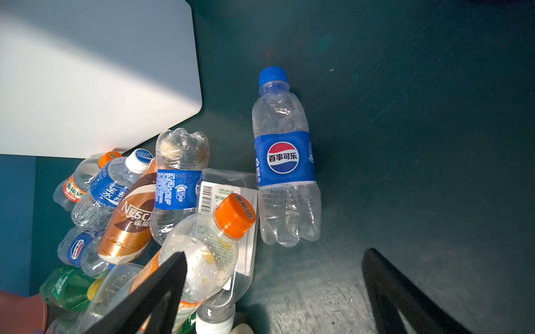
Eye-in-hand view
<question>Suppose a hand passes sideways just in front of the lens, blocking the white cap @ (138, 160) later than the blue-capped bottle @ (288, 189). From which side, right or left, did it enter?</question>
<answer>right</answer>
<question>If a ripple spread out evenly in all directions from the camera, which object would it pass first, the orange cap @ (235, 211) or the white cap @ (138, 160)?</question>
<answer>the orange cap</answer>
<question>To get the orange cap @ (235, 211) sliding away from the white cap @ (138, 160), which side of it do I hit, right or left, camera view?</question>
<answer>left</answer>
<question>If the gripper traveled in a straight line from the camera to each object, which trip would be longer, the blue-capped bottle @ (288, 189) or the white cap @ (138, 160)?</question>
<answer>the white cap</answer>
